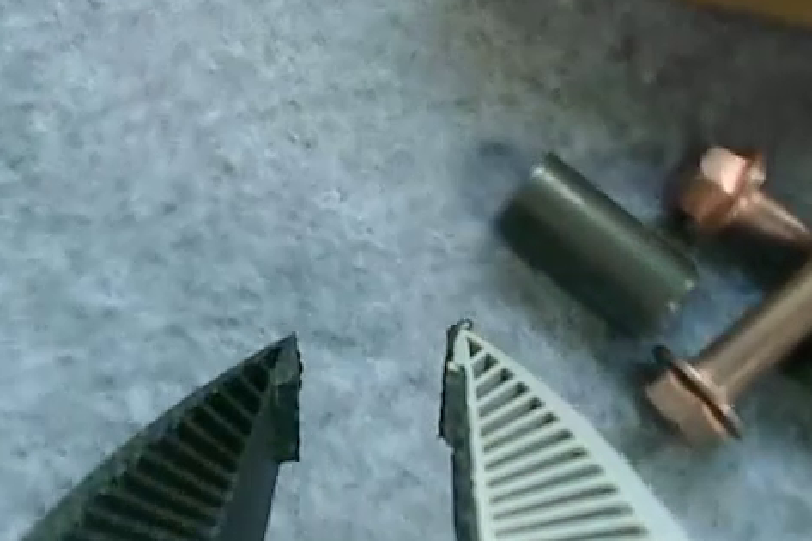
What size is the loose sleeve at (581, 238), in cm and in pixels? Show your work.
Real span ≈ 3.3 cm
Endpoints: (517, 193), (676, 306)
Apparent span = sqrt((676 - 517)^2 + (306 - 193)^2) = 195 px
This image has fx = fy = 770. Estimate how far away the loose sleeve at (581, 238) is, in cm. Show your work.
Depth = focal length * real span / apparent span = 770 * 3.3 / 195 = 13.0 cm
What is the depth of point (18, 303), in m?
0.148
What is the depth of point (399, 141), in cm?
15.4
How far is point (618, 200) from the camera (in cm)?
15.2
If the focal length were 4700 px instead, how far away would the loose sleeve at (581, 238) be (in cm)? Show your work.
Depth = focal length * real span / apparent span = 4700 * 3.3 / 195 = 79.5 cm
